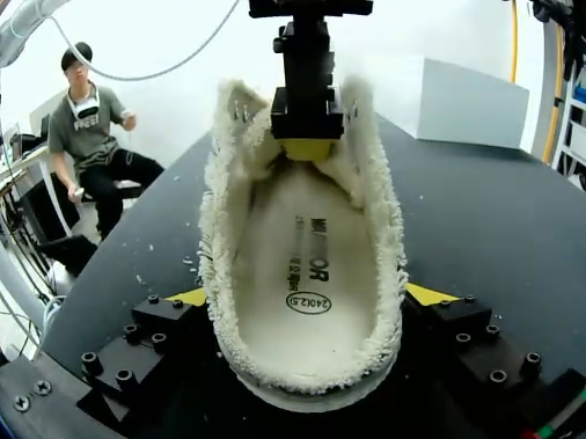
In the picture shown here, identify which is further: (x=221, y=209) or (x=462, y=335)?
(x=221, y=209)

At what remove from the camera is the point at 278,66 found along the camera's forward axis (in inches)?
52.15

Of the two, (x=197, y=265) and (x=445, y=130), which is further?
(x=445, y=130)

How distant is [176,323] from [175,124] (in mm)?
1801

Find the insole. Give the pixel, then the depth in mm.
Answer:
[307, 275], 106 mm

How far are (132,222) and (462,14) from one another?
6.924 ft

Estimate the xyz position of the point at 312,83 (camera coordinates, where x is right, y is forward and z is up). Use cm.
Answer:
(1.0, 12.4, 7.7)

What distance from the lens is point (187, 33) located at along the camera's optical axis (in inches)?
44.91

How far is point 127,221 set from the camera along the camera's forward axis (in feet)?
0.63

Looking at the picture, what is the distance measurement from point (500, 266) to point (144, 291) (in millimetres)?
236

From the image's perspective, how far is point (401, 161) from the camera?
0.904 ft

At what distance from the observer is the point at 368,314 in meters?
0.09

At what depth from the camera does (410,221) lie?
0.576 feet

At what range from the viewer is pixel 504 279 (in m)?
0.11

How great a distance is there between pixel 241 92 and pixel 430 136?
35.7 centimetres

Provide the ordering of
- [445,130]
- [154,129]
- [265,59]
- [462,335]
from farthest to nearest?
[154,129]
[265,59]
[445,130]
[462,335]

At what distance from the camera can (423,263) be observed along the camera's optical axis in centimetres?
13.9

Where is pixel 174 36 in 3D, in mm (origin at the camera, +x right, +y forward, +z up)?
(-828, 1142, 1176)
